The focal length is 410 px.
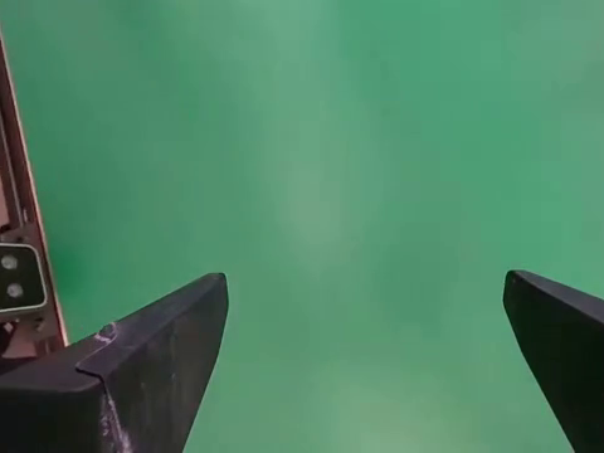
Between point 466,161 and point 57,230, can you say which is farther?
point 57,230

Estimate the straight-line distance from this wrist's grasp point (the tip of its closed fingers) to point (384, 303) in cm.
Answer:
16.0

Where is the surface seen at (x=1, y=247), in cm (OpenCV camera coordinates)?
(-18.5, 1.3, 26.8)

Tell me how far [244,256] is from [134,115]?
132mm

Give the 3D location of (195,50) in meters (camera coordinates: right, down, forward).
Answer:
(-0.076, -0.127, 0.303)

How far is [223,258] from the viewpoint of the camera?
0.28 m

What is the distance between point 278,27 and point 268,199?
0.414 ft

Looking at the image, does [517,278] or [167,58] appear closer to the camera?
[517,278]

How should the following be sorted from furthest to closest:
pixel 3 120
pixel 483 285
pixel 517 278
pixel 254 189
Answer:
pixel 3 120 > pixel 254 189 > pixel 483 285 > pixel 517 278

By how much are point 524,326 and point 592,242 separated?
0.19m

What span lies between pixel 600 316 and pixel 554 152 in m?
0.22

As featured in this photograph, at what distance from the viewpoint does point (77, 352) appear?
0.224ft

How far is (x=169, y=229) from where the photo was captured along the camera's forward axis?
289 mm

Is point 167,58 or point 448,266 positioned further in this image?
point 167,58

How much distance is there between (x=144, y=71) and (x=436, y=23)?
212 mm

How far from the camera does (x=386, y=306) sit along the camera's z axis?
0.26 m

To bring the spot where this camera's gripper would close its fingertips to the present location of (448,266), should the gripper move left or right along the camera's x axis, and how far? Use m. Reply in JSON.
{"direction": "right", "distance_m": 0.075}

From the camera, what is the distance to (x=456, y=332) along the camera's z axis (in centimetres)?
25.2

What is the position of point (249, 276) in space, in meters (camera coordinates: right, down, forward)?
(-0.034, 0.033, 0.276)

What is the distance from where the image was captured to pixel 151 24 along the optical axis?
0.31 m

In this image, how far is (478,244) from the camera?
0.840ft

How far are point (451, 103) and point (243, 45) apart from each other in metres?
0.15

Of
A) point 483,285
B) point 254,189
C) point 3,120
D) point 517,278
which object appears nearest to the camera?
point 517,278

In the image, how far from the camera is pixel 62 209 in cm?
30.3

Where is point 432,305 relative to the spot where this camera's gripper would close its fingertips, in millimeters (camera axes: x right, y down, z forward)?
(63, 32, 149)

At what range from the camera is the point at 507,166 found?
0.26m

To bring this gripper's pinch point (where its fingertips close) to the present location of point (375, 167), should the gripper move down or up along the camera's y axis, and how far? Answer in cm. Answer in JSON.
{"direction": "up", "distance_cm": 5.7}
